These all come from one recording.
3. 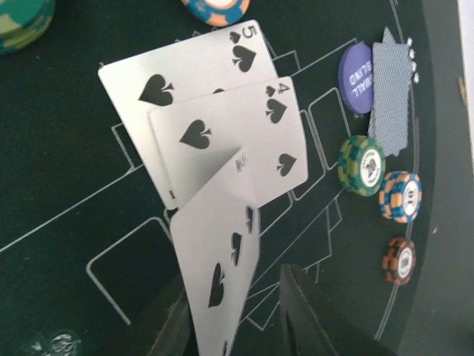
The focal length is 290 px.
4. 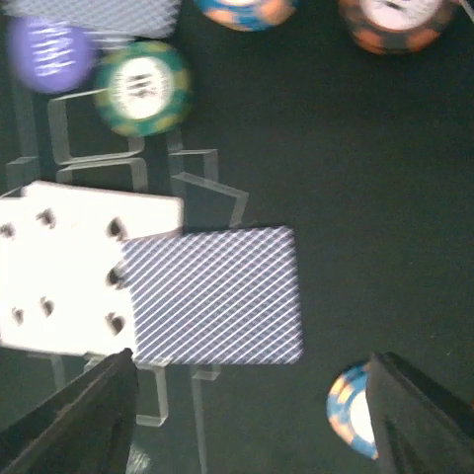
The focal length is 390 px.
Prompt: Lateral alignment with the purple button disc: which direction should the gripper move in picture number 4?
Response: left

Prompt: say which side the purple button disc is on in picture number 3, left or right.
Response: right

